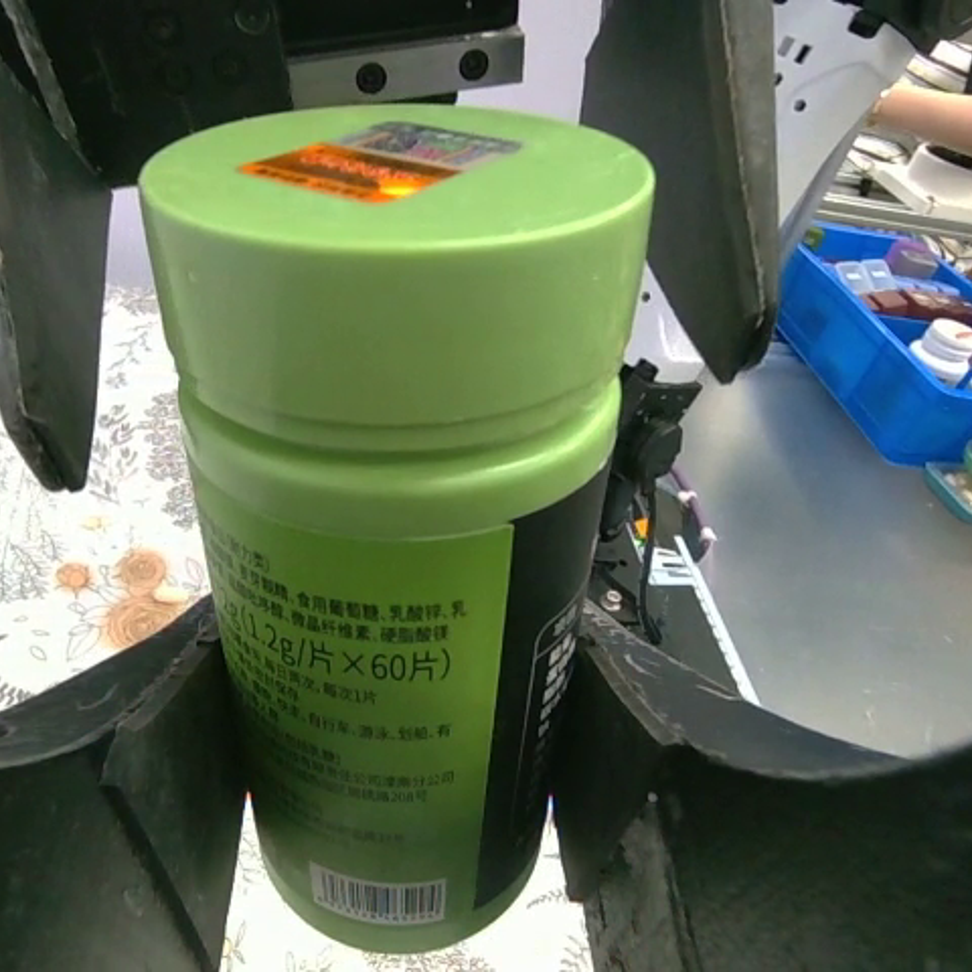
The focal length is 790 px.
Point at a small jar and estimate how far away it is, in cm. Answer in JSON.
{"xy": [952, 343], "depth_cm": 67.1}
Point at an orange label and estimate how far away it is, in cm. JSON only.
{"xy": [335, 171], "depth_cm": 7.4}
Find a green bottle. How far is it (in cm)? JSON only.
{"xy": [397, 284], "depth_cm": 5.9}
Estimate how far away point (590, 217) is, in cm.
6.3
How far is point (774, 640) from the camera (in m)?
0.529
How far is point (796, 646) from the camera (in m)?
0.530
